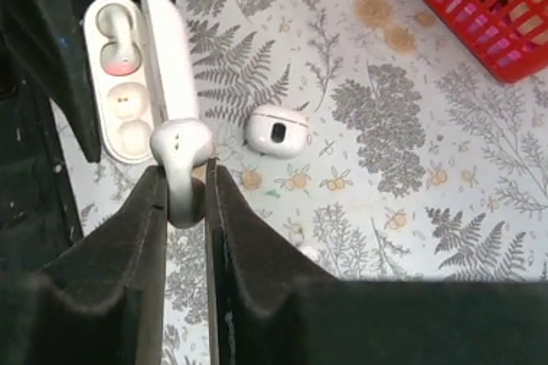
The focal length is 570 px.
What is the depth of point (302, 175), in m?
0.52
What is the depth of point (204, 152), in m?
0.15
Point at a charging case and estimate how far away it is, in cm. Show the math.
Pixel: (153, 95)
Edge pixels: (93, 84), (190, 67)
Apparent span = sqrt((190 - 93)^2 + (84 - 67)^2) = 98 px
Real span: about 3.8 cm
Distance = focal length * real span / apparent span = 570 * 3.8 / 98 = 22.1 cm
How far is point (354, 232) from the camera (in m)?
0.50
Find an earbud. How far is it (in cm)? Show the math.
Pixel: (182, 143)
Edge pixels: (181, 120), (181, 228)
Apparent span = 228 - 120 = 108 px
Real span: about 2.8 cm
Distance = focal length * real span / apparent span = 570 * 2.8 / 108 = 14.8 cm
